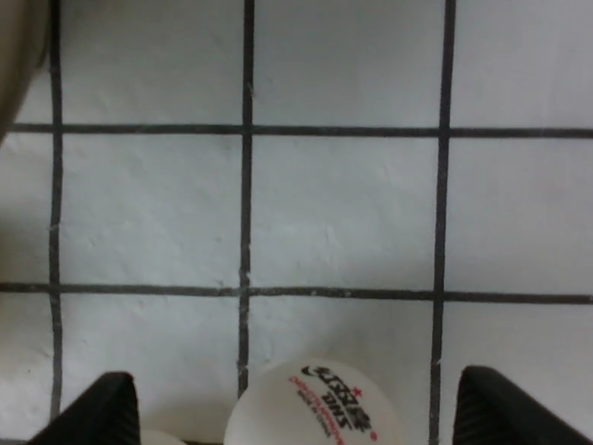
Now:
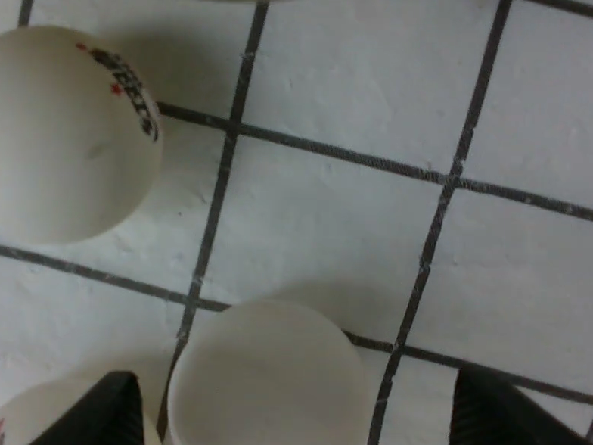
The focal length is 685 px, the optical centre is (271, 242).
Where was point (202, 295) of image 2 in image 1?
hidden
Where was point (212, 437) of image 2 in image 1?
out of view
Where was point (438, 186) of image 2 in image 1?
[234, 298]
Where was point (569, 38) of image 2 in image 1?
[305, 156]
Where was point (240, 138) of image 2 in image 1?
[62, 296]
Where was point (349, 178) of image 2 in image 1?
[161, 309]
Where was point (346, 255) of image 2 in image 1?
[174, 374]
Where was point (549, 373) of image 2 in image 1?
hidden
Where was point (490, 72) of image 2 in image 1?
[250, 197]
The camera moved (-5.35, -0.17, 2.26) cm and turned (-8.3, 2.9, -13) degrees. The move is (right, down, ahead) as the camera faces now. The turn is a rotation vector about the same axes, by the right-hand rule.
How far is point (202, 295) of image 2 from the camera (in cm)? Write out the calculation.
In image 1: hidden, so can't triangulate
Depth ~ 15.4 cm
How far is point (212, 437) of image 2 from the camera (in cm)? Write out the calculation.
In image 1: out of view, so can't triangulate
Depth ~ 15.9 cm
